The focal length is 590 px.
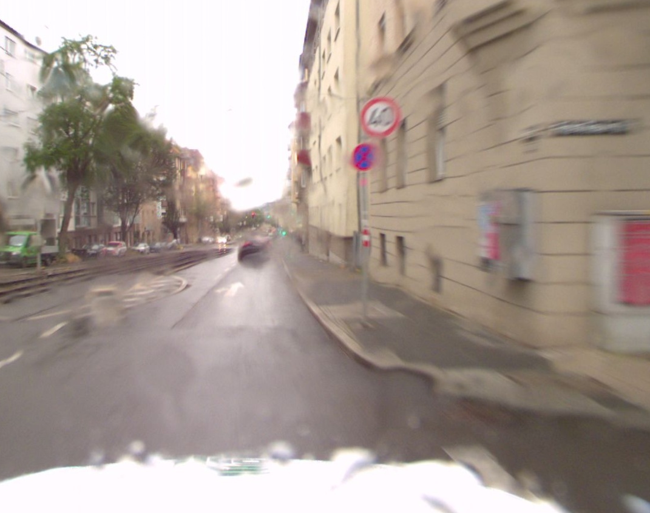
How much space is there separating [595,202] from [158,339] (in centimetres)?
574

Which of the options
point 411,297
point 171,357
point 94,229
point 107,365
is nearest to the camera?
point 107,365

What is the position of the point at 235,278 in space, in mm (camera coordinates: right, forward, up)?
(-3311, 20509, -774)

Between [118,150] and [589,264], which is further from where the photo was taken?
[118,150]

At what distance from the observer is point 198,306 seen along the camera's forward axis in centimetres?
1218

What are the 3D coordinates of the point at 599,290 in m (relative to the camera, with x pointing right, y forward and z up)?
(2.85, 7.07, -0.35)

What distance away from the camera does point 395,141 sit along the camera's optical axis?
1527 cm

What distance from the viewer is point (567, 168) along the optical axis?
23.6 feet

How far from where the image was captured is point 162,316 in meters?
10.7

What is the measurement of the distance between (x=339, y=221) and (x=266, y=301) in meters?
14.1

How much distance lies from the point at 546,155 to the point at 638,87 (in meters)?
1.18

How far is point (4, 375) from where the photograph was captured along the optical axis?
245 inches

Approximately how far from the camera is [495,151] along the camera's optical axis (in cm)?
859

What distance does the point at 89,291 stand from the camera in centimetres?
1521

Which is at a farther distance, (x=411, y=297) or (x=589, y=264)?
(x=411, y=297)

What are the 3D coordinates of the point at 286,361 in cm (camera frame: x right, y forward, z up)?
(-52, 705, -122)

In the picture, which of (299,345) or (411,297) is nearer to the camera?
(299,345)

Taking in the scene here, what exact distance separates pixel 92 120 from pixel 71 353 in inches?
1497

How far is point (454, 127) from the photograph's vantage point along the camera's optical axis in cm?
1164

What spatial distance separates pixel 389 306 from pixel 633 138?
490cm

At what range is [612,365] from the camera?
6.41m

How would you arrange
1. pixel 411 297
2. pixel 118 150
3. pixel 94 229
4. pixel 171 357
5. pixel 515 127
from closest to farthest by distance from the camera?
pixel 171 357 → pixel 515 127 → pixel 411 297 → pixel 118 150 → pixel 94 229

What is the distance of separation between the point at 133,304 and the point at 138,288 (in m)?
3.83
